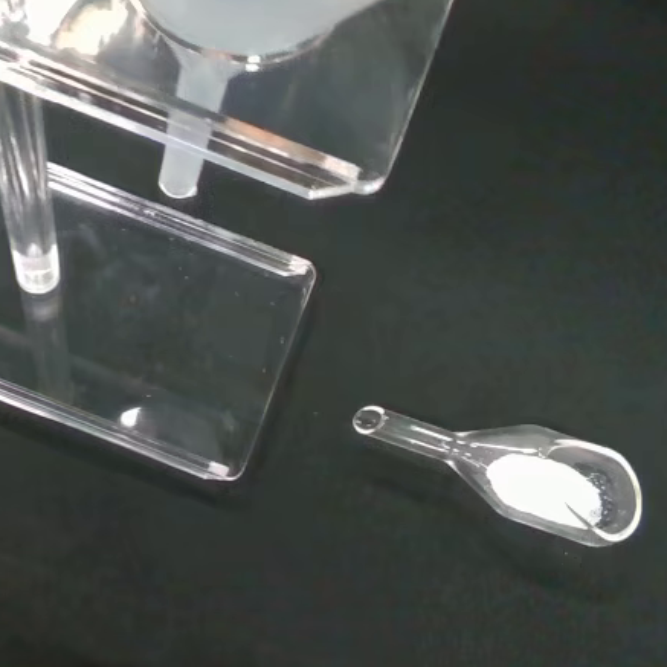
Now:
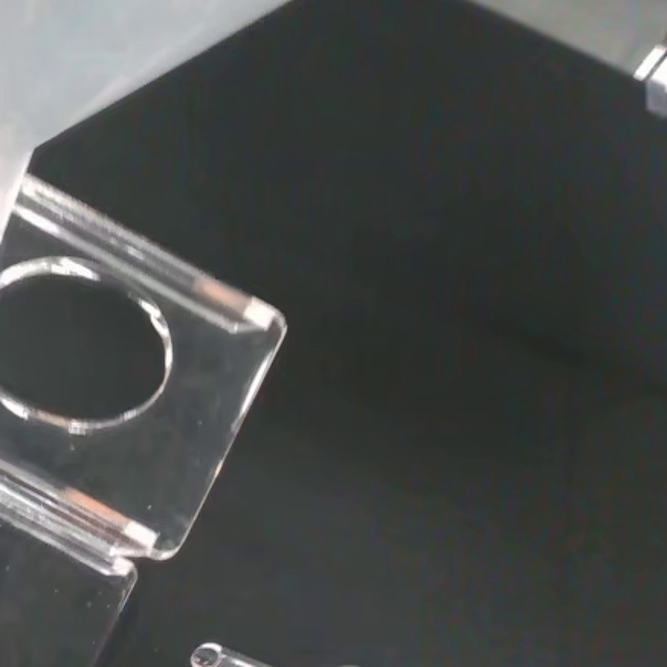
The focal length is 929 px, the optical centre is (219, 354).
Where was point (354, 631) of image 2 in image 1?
[534, 388]
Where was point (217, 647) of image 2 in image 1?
[380, 410]
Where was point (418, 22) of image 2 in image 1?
out of view
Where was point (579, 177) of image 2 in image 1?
out of view
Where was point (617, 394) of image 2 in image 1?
out of view
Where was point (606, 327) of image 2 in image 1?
out of view
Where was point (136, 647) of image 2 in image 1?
[294, 411]
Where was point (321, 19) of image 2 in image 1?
out of view
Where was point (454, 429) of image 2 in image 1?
[660, 158]
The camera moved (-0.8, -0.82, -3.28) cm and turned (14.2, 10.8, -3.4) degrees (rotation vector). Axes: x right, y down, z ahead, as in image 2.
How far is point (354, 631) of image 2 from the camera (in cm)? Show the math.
Match in image 1: (534, 388)
Lens distortion: small
With the camera's turn undone = (534, 388) rotated by (-14.2, -10.8, 3.4) degrees = (347, 633)
Shift in x = 347 - 354 = -7 px, too small to triangulate
Depth by eye ≈ 39.8 cm
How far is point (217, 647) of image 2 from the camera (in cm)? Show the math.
Match in image 1: (380, 410)
Lens distortion: small
With the camera's turn undone = (380, 410) rotated by (-14.2, -10.8, 3.4) degrees = (195, 652)
Shift in x = 195 - 217 = -22 px
Pixels from centre = 195 - 219 = -24 px
Depth = (focal length * move right - pixels from centre * move ahead) / shift = (929 * (-0.8) - (-24) * (-3.28)) / (-22) = (-743.2 - 78.72) / (-22) = -821.92 / (-22) = 37.4 cm
